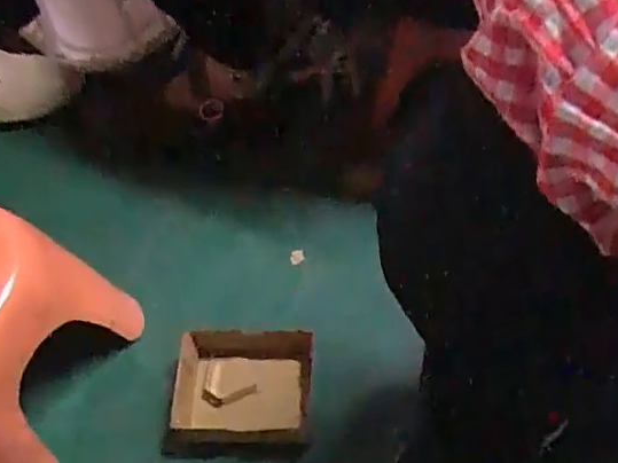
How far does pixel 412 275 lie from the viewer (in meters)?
0.596

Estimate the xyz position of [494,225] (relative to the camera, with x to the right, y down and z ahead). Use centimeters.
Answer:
(14.7, -0.5, 53.2)

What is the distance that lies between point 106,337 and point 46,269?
110 mm

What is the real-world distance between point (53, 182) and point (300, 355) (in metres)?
0.524

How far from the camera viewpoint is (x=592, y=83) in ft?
0.640

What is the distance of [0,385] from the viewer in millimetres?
619

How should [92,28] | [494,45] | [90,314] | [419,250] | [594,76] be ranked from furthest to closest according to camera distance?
[92,28] > [90,314] > [419,250] > [494,45] > [594,76]

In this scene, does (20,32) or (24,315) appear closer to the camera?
(24,315)

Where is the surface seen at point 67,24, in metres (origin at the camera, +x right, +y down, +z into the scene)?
(-0.324, -0.277, 0.933)

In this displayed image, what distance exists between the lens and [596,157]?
20.1 cm

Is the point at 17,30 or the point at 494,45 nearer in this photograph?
the point at 494,45

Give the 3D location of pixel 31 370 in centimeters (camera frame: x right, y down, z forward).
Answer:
(-26.4, 13.3, 65.9)

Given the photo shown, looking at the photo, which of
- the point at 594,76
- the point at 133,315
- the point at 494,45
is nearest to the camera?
the point at 594,76

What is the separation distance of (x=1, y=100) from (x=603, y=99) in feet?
2.995

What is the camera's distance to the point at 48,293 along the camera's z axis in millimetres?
630

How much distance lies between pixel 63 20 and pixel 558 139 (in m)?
0.862

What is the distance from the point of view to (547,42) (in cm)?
20.9

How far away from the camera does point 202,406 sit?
2.324 feet

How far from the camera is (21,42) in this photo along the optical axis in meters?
1.056

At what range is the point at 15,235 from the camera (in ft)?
2.042

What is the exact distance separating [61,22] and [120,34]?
0.087 metres

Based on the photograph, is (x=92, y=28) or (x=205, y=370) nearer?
(x=205, y=370)
